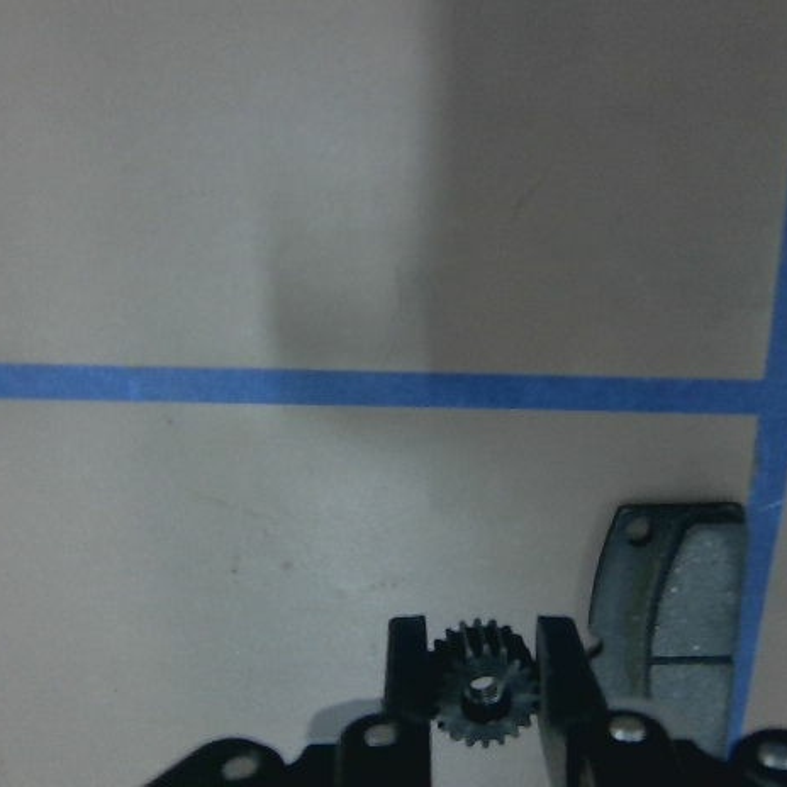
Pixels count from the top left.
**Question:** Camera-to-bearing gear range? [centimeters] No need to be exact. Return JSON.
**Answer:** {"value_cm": 14}

